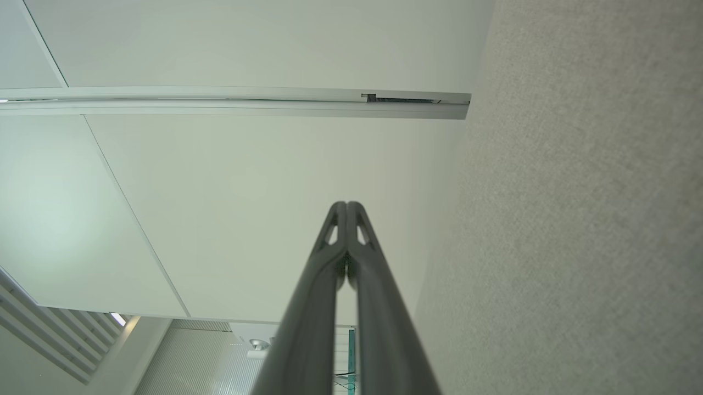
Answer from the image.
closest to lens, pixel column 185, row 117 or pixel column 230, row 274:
pixel column 185, row 117
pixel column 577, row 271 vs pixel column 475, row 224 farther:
pixel column 475, row 224
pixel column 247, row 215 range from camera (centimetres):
86.8
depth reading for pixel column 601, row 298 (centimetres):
14.8
